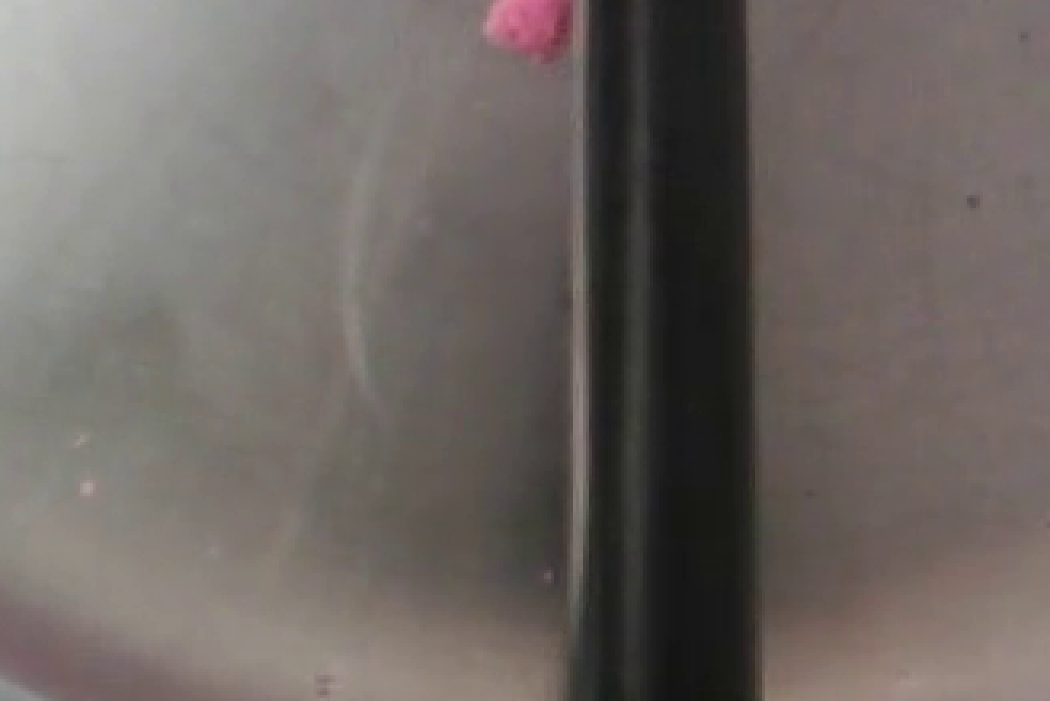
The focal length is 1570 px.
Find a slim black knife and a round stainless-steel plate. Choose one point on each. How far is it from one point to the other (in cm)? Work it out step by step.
Slim black knife: pixel (657, 305), depth ≈ 13.0 cm
Round stainless-steel plate: pixel (104, 305), depth ≈ 15.3 cm
Offset across the image ≈ 5.3 cm
Depth offset = 15.3 - 13.0 = 2.3 cm
Total distance = sqrt(offset across the image^2 + depth offset^2) = sqrt(5.3^2 + 2.3^2) = 5.8 cm
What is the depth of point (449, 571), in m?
0.16
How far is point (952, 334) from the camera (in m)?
0.16
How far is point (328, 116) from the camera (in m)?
0.15
